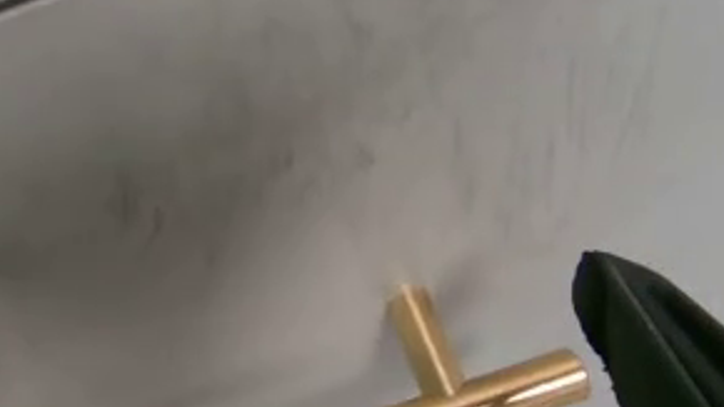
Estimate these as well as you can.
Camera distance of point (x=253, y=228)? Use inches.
6.3 inches.
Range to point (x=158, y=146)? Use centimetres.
It's roughly 13.3 centimetres from the lens.
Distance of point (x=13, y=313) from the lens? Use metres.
0.149 metres, roughly.
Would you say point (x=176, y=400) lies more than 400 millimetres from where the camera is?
no
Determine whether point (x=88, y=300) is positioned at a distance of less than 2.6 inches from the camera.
no
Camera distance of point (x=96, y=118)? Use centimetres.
12.4 centimetres from the camera.
